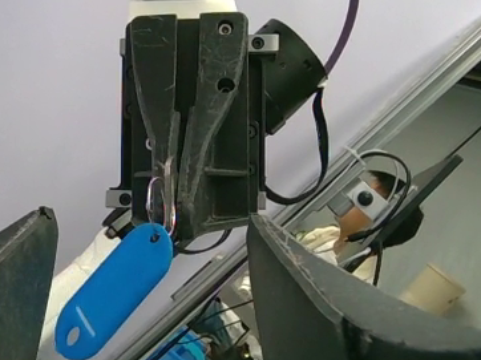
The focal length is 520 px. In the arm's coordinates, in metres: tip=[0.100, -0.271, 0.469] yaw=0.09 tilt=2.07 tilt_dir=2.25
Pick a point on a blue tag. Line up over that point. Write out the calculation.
Blue tag: at (93, 315)
Going straight down, the gripper lands at: (102, 265)
Error right in the image ≈ 0.009 m
Error up in the image ≈ -0.004 m
Image right, in the arm's axes = (cos(yaw), sin(yaw)) = (cos(0.09), sin(0.09)) = (0.996, 0.090)
Image up, in the arm's axes = (-sin(yaw), cos(yaw)) = (-0.090, 0.996)
Move = error right × image right + error up × image up = 0.009 × (0.996, 0.090) + (-0.004) × (-0.090, 0.996) = (0.009, -0.003) m
Goal = tip + move = (0.100, -0.271) + (0.009, -0.003) = (0.109, -0.274) m
Length of the move = √(0.009² + (-0.003)²) = 0.009 m
Lined up already (within 0.02 m)? 0.009 < 0.02, so yes
